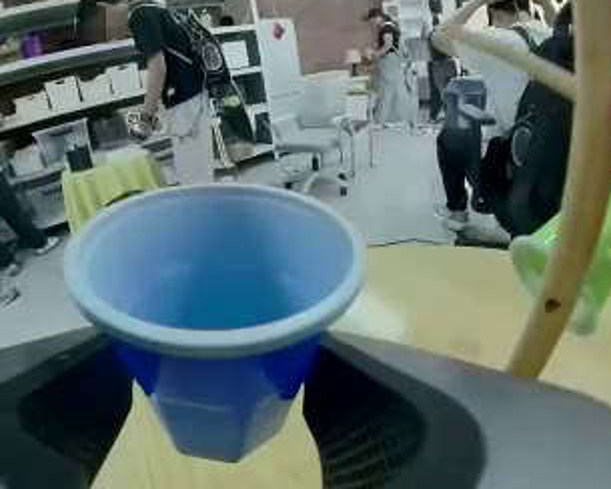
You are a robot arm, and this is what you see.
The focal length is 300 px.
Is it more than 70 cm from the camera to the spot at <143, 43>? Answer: yes
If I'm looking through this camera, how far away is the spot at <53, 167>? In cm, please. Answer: 174.8
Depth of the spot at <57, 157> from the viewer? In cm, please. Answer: 175.6
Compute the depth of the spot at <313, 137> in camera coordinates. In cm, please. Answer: 232.4
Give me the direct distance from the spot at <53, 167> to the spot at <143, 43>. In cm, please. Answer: 141.1
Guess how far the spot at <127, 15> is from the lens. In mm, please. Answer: 1061
